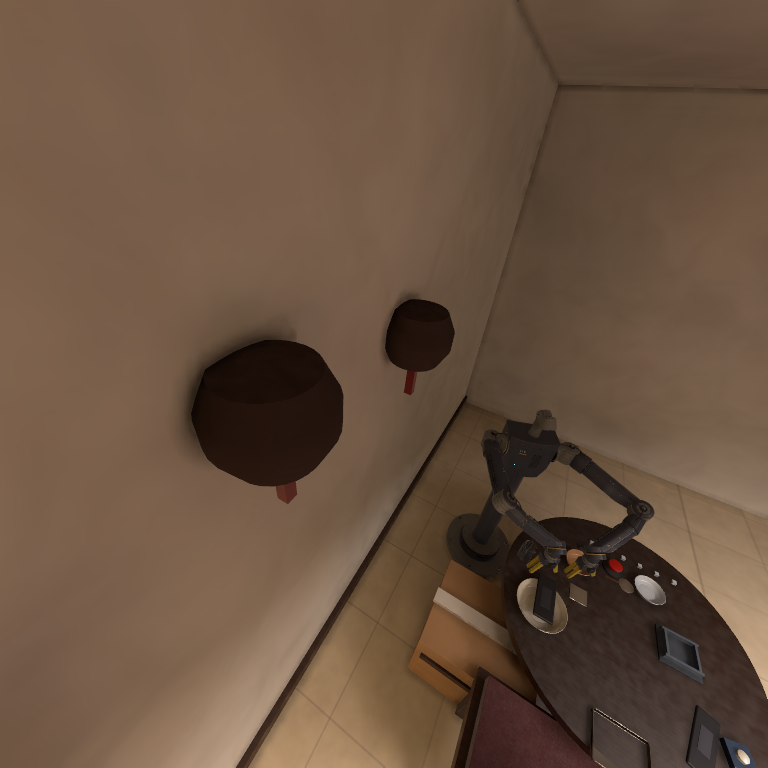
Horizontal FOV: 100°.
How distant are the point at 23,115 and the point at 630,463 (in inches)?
190.48

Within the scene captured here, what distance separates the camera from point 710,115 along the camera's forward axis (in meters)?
2.27

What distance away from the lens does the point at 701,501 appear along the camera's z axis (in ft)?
11.22

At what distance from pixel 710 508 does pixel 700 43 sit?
154.51 inches

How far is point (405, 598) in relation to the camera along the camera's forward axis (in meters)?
2.43

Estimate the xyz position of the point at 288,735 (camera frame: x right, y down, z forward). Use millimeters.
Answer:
(-538, 1982, 1819)

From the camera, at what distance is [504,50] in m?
1.40

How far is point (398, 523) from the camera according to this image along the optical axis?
2.91 metres

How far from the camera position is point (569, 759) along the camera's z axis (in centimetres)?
139.8

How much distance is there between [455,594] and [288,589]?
1.11 metres

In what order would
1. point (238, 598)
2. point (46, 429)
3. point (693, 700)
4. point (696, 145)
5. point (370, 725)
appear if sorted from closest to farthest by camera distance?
1. point (46, 429)
2. point (238, 598)
3. point (693, 700)
4. point (370, 725)
5. point (696, 145)

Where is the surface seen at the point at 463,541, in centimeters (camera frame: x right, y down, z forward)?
(66.9, 132.5, 271.3)

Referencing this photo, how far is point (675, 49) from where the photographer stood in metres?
1.64

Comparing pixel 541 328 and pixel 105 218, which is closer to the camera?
pixel 105 218

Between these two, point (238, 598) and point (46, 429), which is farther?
point (238, 598)

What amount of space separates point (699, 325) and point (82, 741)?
4261 mm

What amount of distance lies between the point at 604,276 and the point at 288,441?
3469 millimetres

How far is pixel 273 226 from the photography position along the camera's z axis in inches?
26.48

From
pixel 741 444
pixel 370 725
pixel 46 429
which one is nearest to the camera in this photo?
pixel 46 429

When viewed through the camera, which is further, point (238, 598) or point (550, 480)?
point (550, 480)

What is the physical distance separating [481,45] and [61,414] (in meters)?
1.70

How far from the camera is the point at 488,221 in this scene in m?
2.19

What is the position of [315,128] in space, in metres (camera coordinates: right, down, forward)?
(-0.144, -0.536, 0.677)
